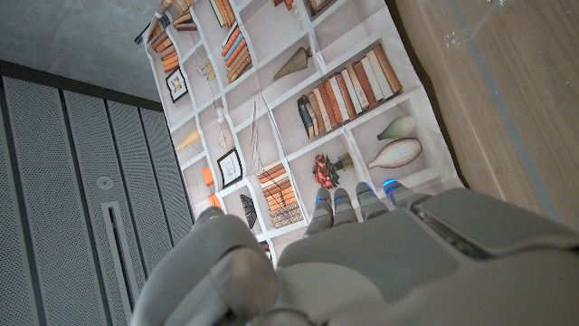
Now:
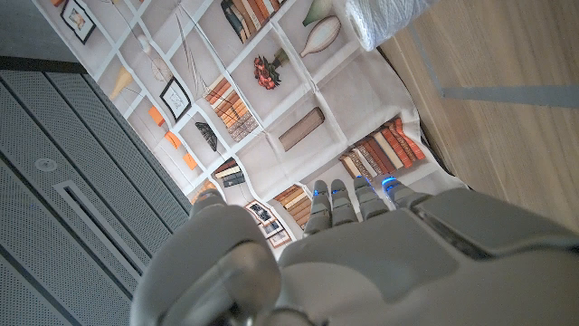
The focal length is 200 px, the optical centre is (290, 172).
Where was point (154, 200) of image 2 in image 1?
[178, 240]
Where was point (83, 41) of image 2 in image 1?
[174, 100]
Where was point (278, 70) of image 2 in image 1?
[339, 172]
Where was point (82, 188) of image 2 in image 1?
[123, 213]
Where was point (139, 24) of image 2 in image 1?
[221, 99]
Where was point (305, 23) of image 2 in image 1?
[379, 138]
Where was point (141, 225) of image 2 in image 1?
[157, 265]
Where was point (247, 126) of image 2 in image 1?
[291, 216]
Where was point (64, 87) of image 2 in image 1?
[148, 122]
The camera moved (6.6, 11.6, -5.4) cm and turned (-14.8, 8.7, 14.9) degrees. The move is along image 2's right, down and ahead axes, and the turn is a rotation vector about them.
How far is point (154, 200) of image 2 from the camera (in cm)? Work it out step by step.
Same point in image 1: (178, 240)
Lens distortion: small, but non-square pixels can throw off triangulation
Depth by eye ≈ 144.1 cm
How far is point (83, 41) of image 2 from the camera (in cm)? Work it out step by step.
Same point in image 1: (174, 100)
Lens distortion: small, but non-square pixels can throw off triangulation
Depth by eye ≈ 71.9 cm
